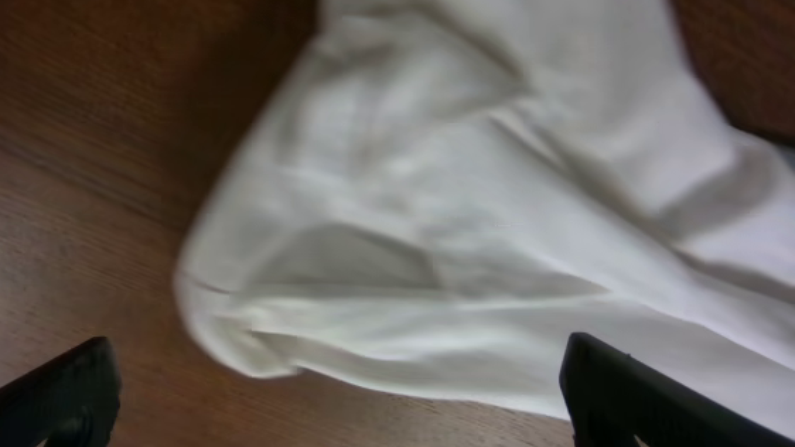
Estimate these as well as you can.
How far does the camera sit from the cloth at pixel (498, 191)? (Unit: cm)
19.9
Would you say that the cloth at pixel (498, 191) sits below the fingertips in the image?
no
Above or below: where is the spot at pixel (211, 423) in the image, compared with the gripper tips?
below
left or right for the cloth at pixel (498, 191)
right
